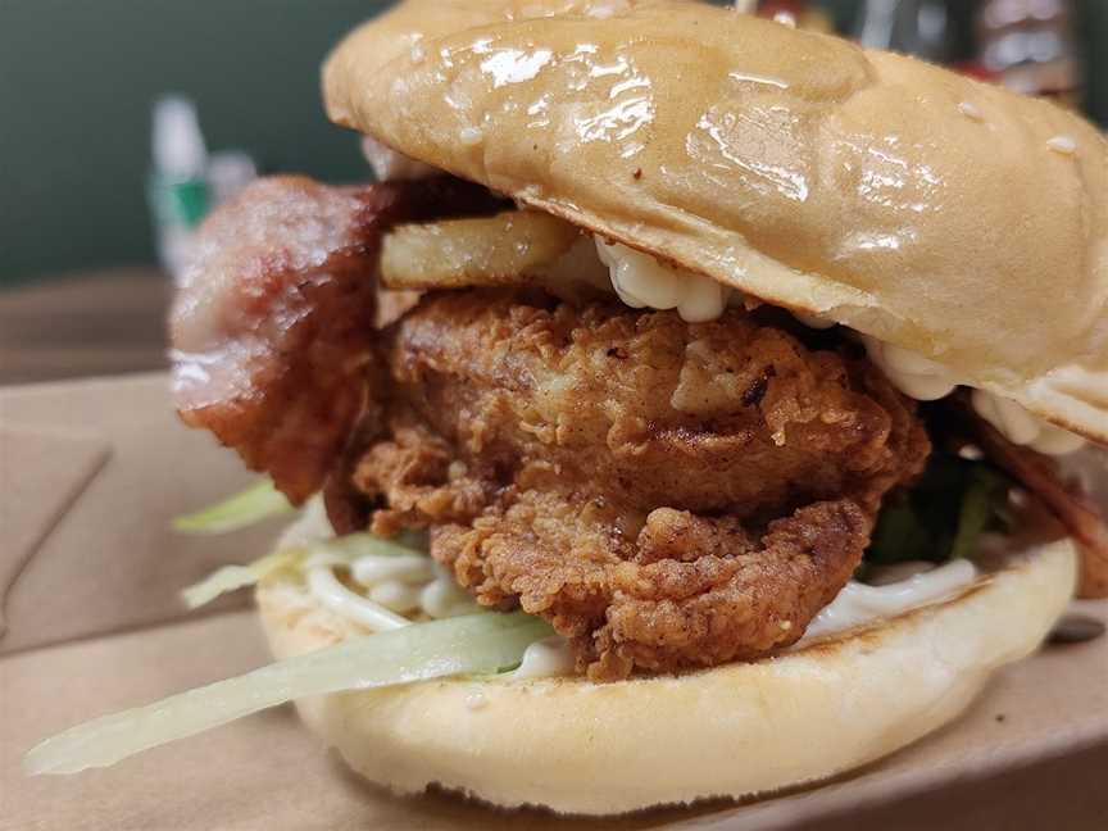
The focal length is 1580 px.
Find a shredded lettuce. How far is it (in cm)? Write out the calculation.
Pixel: (300, 681)
Edge pixels: (23, 762), (546, 623)
Span in pixels = √((546 - 23)² + (762 - 623)²) = 541 px
Physical span ≈ 7.8 cm
Depth = focal length × physical span / span in pixels = 1580 × 7.8 / 541 = 22.8 cm
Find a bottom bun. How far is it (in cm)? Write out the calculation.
Pixel: (681, 713)
Edge pixels: (335, 745), (1034, 649)
Span in pixels = √((1034 - 335)² + (745 - 649)²) = 706 px
Physical span ≈ 9.9 cm
Depth = focal length × physical span / span in pixels = 1580 × 9.9 / 706 = 22.2 cm
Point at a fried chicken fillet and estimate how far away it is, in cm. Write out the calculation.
Pixel: (635, 472)
Edge pixels: (385, 430), (873, 511)
Span in pixels = √((873 - 385)² + (511 - 430)²) = 495 px
Physical span ≈ 7.2 cm
Depth = focal length × physical span / span in pixels = 1580 × 7.2 / 495 = 23.0 cm
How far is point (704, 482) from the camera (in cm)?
22.9
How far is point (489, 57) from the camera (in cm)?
22.0
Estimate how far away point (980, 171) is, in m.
0.211
